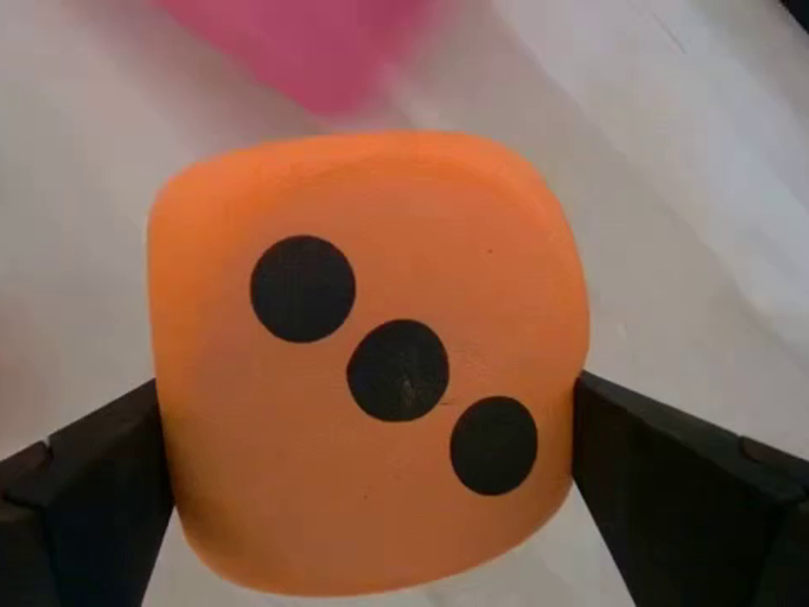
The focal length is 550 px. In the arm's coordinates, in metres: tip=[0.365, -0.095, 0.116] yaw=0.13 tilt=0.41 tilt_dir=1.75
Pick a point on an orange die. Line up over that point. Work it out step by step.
Orange die: at (369, 312)
Going straight down, the gripper lands at: (380, 395)
Offset right in the image ≈ -0.003 m
Offset up in the image ≈ 0.016 m
Image right, in the arm's axes = (cos(yaw), sin(yaw)) = (cos(0.13), sin(0.13)) = (0.992, 0.130)
Image up, in the arm's axes = (-sin(yaw), cos(yaw)) = (-0.130, 0.992)
Move = offset right × image right + offset up × image up = -0.003 × (0.992, 0.130) + 0.016 × (-0.130, 0.992) = (-0.005, 0.015) m
Target = tip + move = (0.365, -0.095) + (-0.005, 0.015) = (0.360, -0.080) m
Length of the move = √((-0.005)² + 0.015²) = 0.016 m
Lined up before the move (within 0.02 m)? 0.016 < 0.02, so yes
